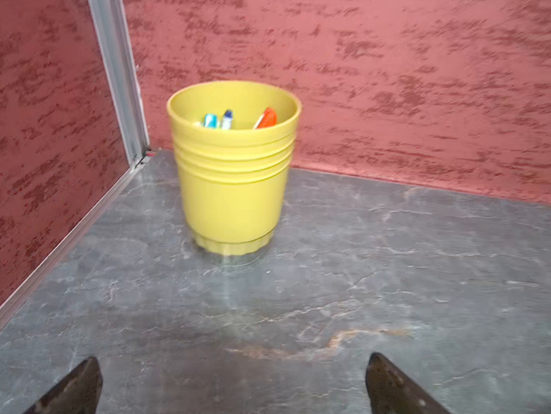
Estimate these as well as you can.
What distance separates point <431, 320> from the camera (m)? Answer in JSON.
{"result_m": 0.284}
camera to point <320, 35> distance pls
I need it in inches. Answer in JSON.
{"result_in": 15.1}
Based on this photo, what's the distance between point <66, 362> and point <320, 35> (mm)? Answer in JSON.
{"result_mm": 453}
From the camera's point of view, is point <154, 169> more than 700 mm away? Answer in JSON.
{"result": false}
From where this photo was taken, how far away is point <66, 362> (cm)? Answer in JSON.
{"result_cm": 19.6}
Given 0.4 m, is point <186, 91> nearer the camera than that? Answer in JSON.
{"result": true}
